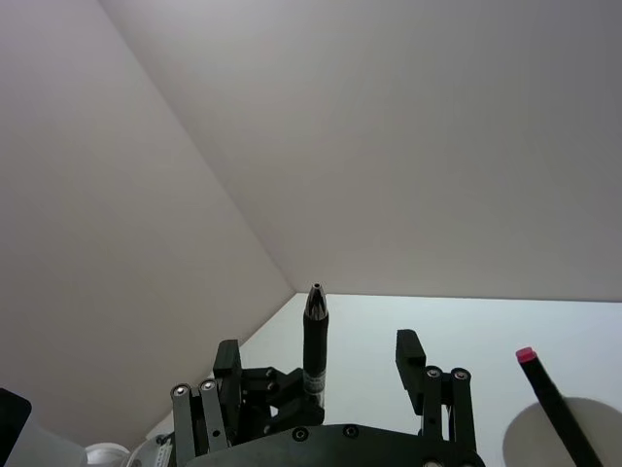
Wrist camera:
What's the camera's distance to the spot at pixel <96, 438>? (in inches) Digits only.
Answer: 30.0
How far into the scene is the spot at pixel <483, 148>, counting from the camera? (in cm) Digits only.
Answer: 45.6
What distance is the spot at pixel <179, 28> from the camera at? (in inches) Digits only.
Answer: 26.6
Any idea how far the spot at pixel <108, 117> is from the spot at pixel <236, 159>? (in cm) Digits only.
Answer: 28.0
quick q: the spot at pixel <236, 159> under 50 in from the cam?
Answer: yes
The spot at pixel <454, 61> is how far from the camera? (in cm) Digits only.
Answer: 41.7
